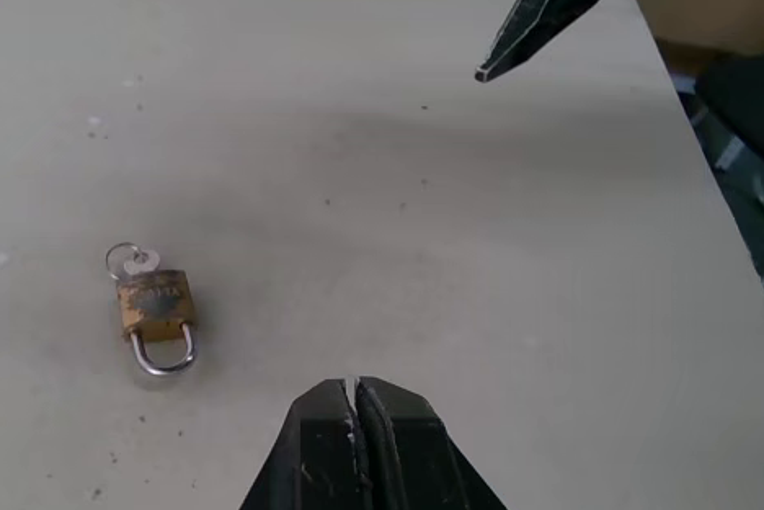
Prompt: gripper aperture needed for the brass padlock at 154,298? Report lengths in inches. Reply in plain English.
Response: The physical width of the brass padlock at 154,298 comes out to 0.9 in.

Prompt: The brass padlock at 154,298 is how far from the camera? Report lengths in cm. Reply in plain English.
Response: The range from the camera to the brass padlock at 154,298 is 20.5 cm.

